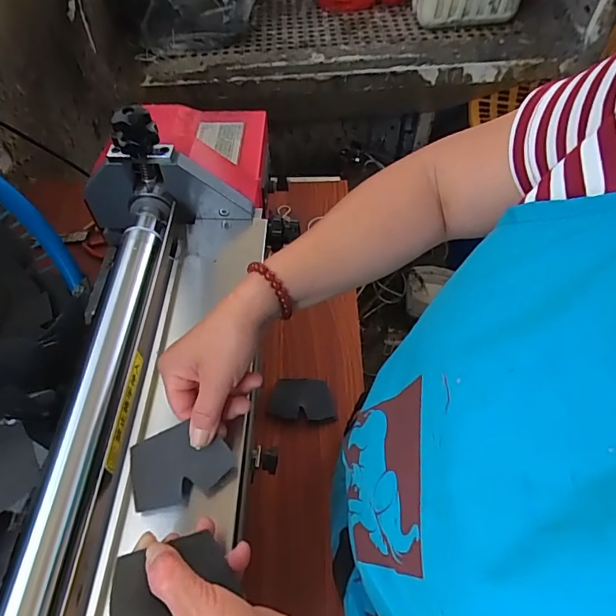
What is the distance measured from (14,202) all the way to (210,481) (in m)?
0.413

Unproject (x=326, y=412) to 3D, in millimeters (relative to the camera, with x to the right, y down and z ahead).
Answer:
(21, 131, 606)

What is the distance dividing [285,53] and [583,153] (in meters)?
0.848

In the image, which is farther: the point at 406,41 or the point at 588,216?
the point at 406,41

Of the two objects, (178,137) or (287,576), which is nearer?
(287,576)

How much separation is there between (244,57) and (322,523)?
2.853 ft

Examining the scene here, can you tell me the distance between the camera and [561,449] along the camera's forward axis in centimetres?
18.8

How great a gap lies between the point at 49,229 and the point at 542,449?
1.874ft

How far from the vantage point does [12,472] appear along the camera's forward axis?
361mm

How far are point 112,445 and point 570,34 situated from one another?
3.503ft

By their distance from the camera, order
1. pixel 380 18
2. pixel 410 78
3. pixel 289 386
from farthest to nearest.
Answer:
pixel 380 18 → pixel 410 78 → pixel 289 386

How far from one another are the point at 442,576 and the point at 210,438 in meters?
0.202

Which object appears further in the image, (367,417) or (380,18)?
(380,18)

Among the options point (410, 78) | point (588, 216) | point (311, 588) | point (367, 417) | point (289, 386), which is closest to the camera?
point (588, 216)

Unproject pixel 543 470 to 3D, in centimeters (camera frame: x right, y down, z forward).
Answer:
(8.6, 6.0, 18.8)

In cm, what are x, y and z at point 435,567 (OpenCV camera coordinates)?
(5.4, 11.2, 21.7)

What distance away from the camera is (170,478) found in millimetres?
359

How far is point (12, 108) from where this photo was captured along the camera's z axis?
835 millimetres

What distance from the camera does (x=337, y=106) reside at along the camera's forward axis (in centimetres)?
99.0

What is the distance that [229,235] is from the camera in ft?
1.777

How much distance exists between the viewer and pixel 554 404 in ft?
0.645

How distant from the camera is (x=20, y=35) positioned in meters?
0.834

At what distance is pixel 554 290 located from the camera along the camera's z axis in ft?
0.707
